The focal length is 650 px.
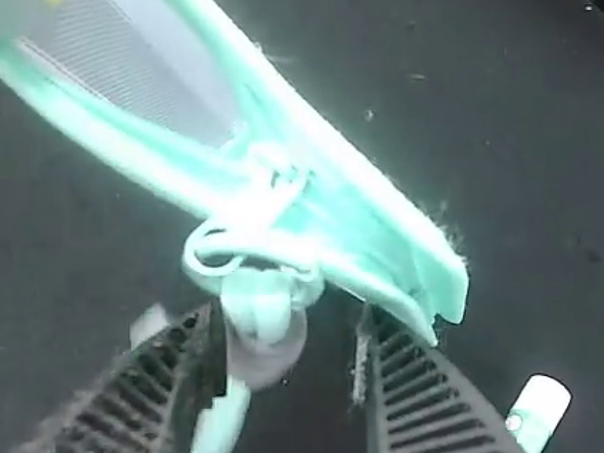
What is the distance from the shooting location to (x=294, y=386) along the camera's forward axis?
0.972ft

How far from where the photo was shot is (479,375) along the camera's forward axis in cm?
31.6

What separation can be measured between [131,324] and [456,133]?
0.693 feet

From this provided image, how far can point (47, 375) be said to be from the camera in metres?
0.278

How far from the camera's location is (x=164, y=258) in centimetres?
31.1

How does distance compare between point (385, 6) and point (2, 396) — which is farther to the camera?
point (385, 6)

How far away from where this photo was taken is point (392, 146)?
366 millimetres

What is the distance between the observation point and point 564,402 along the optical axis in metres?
0.308

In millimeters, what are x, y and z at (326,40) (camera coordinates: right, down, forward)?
(15, -111, 390)

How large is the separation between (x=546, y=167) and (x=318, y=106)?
136 millimetres

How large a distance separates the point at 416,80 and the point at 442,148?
0.157 ft

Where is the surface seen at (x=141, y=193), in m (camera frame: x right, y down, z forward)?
(-0.081, -0.017, 0.324)

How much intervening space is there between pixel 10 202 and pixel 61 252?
0.036m

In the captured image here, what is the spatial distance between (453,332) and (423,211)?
0.068 metres

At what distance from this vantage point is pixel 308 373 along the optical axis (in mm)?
300

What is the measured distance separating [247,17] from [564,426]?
0.919 ft

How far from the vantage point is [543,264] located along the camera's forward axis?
1.150 ft

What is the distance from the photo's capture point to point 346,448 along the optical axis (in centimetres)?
29.0

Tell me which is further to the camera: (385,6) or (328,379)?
(385,6)

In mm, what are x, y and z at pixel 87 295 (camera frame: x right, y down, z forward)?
(-99, 32, 297)
